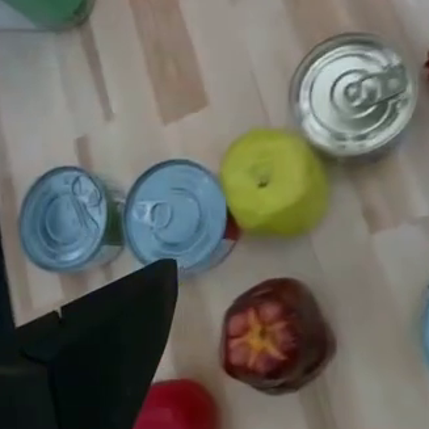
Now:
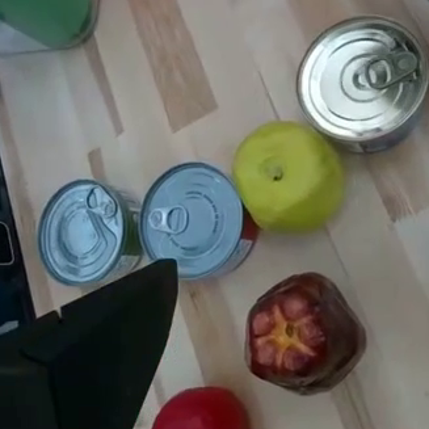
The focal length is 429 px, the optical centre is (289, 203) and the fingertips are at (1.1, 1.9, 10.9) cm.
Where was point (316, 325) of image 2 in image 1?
[289, 331]
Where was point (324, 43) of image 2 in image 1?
[319, 55]
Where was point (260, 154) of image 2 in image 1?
[248, 158]
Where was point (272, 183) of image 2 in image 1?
[258, 188]
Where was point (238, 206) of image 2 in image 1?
[222, 207]
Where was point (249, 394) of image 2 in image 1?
[220, 390]
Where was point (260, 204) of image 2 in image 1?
[245, 206]
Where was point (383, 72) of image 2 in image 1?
[374, 89]
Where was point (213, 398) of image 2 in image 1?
[183, 391]
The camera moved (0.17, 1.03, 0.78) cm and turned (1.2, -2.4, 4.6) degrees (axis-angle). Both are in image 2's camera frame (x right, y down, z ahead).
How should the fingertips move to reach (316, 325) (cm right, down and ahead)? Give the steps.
Same point in image 1: (289, 331)
Lens distortion: small
Without the rotation = (289, 331) rotated by (-1.2, 2.4, -4.6) degrees = (318, 340)
Shift in y = 340 - 325 = 15 px
Pixels from centre = 340 - 203 = 137 px
Depth = (focal length * move down - pixels from centre * move ahead) / shift = (429 * 1.03 - 137 * 0.78) / 15 = (441.87 - 106.86) / 15 = 335.01 / 15 = 22.3 cm
Right of the camera = (x - centre x) * depth / focal length = (316 - 289) * 22.3 / 429 = 1.4 cm
Down from the camera = (y - centre y) * depth / focal length = (325 - 203) * 22.3 / 429 = 6.3 cm
From the fingertips = (right, down, depth) - fingertips = (1.4, 6.3, 22.3) - (1.1, 1.9, 10.9) = (0.3, 4.4, 11.4) cm
Would closing now pinch that exact spot? no
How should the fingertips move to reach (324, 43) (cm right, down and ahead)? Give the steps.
Same point in image 1: (319, 55)
Lens distortion: small
Without the rotation = (319, 55) rotated by (-1.2, 2.4, -4.6) degrees = (325, 62)
Shift in y = 62 - 43 = 19 px
Pixels from centre = 62 - 203 = -141 px
Depth = (focal length * move down - pixels from centre * move ahead) / shift = (429 * 1.03 - (-141) * 0.78) / 19 = (441.87 - (-109.98)) / 19 = 551.85 / 19 = 29.0 cm
Right of the camera = (x - centre x) * depth / focal length = (324 - 289) * 29.0 / 429 = 2.4 cm
Down from the camera = (y - centre y) * depth / focal length = (43 - 203) * 29.0 / 429 = -10.8 cm
From the fingertips = (right, down, depth) - fingertips = (2.4, -10.8, 29.0) - (1.1, 1.9, 10.9) = (1.3, -12.7, 18.1) cm
Would closing now pinch that exact spot? no
